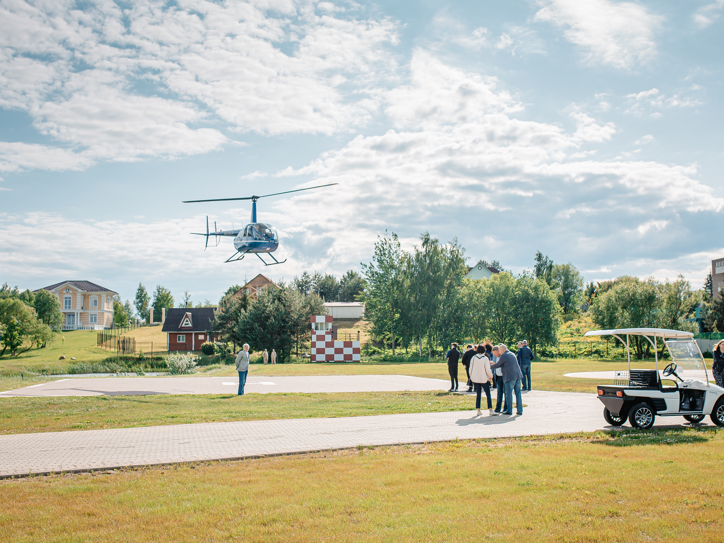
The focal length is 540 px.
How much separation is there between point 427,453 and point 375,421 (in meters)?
3.47

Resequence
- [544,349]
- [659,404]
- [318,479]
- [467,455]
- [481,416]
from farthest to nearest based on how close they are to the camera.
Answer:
[544,349] > [481,416] > [659,404] > [467,455] > [318,479]

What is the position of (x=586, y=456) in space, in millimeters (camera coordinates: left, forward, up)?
(-3429, 8139, -2817)

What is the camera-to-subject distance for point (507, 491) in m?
6.28

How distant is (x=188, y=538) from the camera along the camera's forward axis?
4940 millimetres

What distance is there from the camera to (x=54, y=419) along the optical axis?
12.7 meters

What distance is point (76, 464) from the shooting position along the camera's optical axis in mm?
8136

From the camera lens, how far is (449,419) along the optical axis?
12.3 meters

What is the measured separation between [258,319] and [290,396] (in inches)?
1024

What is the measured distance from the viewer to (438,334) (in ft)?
170

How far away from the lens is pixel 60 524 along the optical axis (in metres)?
5.37

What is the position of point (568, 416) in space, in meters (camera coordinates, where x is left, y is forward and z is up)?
(-4.88, 12.60, -3.42)

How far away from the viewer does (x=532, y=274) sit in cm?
5356

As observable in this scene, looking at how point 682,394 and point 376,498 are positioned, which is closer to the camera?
point 376,498

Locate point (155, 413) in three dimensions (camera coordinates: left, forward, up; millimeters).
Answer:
(5239, 13772, -3609)

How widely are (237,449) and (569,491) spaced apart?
535cm

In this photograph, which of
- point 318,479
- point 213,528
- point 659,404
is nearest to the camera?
point 213,528

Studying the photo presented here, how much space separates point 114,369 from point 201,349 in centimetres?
2020

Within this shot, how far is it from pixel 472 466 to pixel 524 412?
651 cm

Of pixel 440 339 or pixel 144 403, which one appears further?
pixel 440 339

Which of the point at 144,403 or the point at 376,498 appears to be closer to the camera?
the point at 376,498

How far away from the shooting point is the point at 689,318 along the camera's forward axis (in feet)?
158

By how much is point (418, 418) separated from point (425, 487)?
601 centimetres
